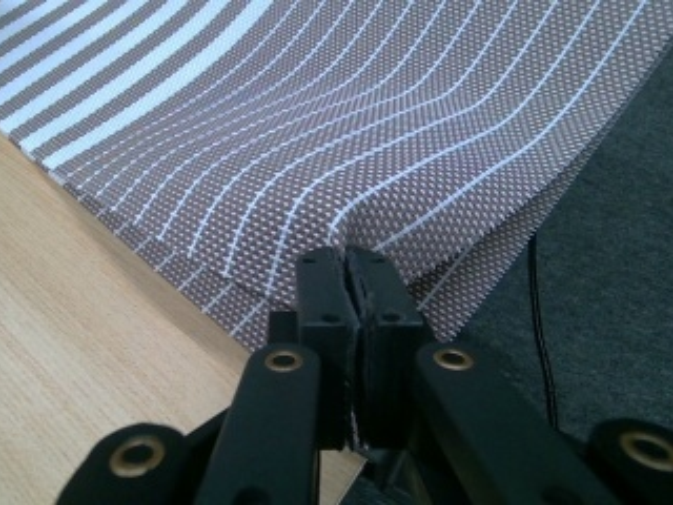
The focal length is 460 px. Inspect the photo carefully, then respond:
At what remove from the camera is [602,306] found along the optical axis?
2.705ft

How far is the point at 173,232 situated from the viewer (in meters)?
0.138

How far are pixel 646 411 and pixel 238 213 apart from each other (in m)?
0.834

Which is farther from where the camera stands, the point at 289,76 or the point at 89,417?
the point at 289,76

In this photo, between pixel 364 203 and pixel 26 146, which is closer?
pixel 364 203

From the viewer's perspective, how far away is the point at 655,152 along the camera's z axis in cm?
97.3

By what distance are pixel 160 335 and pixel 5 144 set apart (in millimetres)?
127

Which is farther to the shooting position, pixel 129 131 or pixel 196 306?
pixel 129 131

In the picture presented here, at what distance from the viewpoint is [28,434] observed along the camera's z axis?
0.128 meters

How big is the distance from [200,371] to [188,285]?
0.029 metres

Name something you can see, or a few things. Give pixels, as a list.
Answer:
- mat (360, 127)

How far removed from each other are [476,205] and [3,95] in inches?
8.68

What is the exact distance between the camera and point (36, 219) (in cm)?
16.8

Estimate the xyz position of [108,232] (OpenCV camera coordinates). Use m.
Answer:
(-0.085, -0.007, 0.163)

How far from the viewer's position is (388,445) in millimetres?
80

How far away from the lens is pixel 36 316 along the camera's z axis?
0.147 m

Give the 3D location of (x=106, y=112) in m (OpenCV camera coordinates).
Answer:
(-0.103, -0.062, 0.195)

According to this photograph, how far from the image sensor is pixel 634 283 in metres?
0.840
